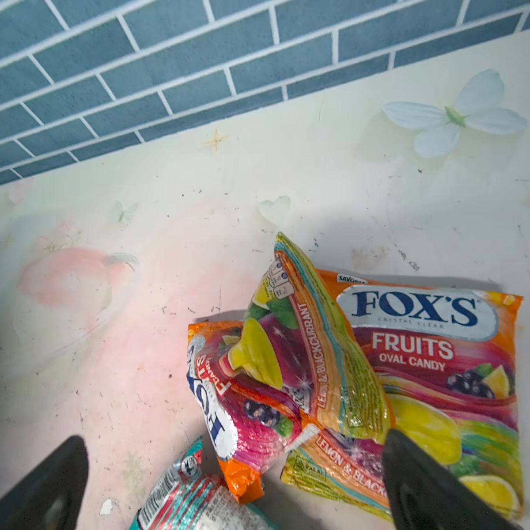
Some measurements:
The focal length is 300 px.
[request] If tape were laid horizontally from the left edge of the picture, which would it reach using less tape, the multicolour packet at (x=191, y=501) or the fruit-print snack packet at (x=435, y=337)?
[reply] The multicolour packet
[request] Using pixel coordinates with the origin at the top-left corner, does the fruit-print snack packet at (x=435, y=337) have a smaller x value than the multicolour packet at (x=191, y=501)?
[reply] No
